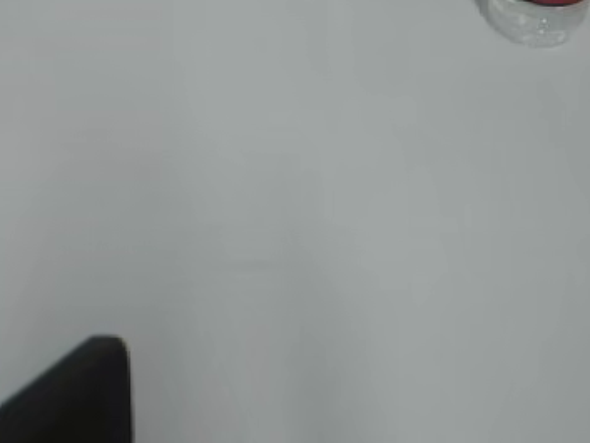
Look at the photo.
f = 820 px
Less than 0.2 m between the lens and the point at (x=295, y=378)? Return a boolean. False
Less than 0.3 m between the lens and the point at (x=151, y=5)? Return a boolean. False
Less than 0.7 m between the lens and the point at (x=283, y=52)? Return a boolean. True
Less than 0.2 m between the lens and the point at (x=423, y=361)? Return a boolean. False
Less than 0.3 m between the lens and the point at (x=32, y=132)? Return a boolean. False
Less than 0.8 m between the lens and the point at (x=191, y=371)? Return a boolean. True
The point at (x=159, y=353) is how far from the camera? Roughly 0.366 m
